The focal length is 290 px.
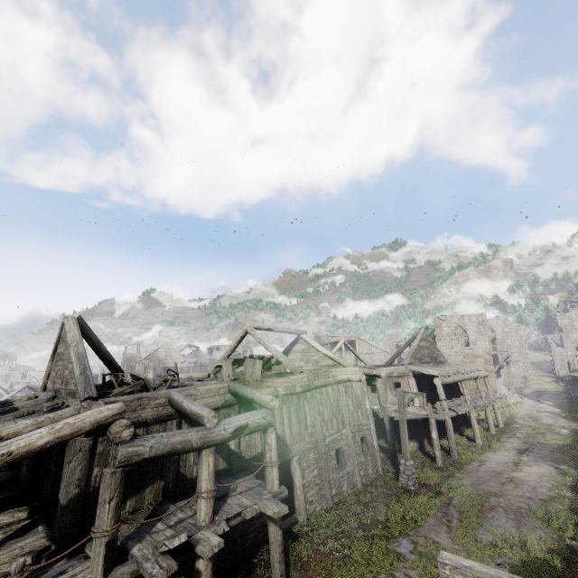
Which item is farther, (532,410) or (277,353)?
(532,410)

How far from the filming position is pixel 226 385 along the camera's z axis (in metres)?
11.0

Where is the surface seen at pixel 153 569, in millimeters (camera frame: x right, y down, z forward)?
(-2650, 5503, 5672)

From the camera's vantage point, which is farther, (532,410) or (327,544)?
(532,410)

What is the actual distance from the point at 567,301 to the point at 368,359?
71.3 metres

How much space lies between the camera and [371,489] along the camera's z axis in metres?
14.6

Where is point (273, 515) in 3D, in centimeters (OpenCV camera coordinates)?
(-42, 603, 770)

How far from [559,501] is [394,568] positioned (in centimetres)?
998

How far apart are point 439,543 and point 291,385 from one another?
24.7 ft

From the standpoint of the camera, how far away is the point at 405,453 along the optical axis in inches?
601

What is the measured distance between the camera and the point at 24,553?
6.56 metres

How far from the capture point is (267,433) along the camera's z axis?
9.24 meters

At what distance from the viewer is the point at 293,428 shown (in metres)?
12.9

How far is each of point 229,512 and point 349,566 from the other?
474 cm

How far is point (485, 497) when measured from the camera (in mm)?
13531

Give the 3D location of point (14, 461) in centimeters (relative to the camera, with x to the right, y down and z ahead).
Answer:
(-511, 322, 538)

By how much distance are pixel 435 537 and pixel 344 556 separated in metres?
3.55

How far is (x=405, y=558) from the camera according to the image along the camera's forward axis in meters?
9.48

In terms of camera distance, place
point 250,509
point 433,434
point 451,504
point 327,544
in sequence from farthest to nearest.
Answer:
point 433,434 > point 451,504 > point 327,544 > point 250,509

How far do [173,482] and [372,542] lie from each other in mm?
7230

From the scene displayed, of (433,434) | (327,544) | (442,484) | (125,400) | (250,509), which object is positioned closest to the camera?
(250,509)

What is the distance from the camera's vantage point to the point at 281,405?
41.8ft

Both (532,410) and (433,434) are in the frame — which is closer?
(433,434)
